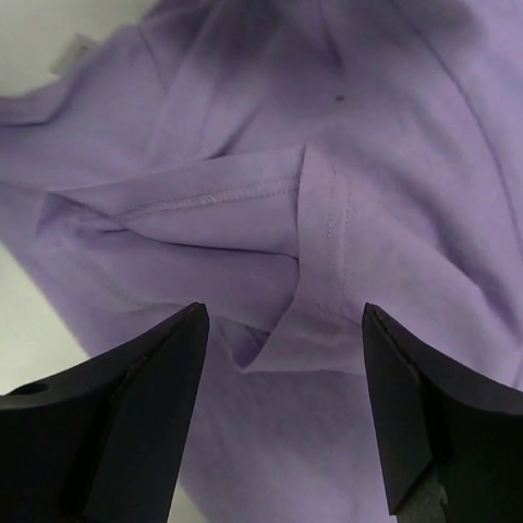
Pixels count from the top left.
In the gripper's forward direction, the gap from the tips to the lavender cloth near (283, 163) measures 0.073m.
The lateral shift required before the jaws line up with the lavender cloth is 0.002m left.
